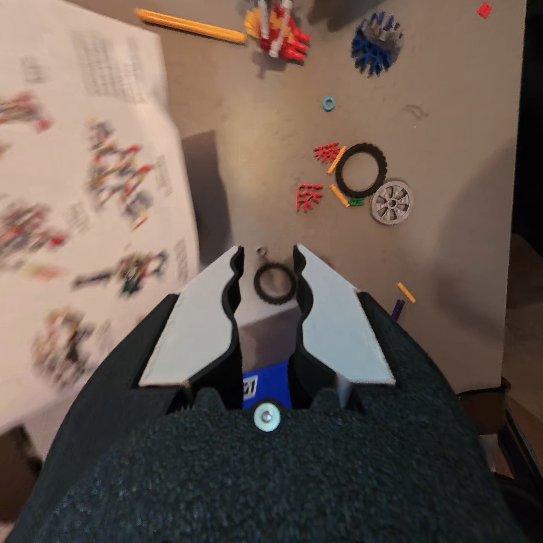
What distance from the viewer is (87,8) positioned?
0.18 m

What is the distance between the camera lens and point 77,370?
0.12m

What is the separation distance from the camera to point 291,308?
0.24 metres

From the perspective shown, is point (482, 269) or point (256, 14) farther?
point (482, 269)

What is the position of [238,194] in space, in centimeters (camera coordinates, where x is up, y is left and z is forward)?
(7.3, 3.1, 21.7)

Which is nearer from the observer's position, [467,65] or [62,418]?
[467,65]

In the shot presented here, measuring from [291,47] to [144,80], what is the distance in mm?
130

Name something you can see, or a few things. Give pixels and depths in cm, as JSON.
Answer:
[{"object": "large black tyre", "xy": [361, 170], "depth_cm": 21.0}, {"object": "small black tyre", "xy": [274, 283], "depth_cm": 23.8}, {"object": "blurred instruction sheet", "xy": [88, 176], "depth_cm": 10.8}]

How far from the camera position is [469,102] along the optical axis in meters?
0.19

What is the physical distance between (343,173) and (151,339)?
20.6 cm

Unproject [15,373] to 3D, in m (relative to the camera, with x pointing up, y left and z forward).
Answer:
(-0.045, 0.113, 0.101)

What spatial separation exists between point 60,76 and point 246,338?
23.1cm

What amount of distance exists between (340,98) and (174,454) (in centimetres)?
25.1

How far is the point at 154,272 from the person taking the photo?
5.20 inches

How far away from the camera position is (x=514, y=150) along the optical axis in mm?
203

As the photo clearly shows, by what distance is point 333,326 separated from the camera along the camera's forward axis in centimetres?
7.9

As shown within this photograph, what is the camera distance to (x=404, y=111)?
0.647 ft

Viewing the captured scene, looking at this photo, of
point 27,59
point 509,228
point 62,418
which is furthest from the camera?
point 62,418
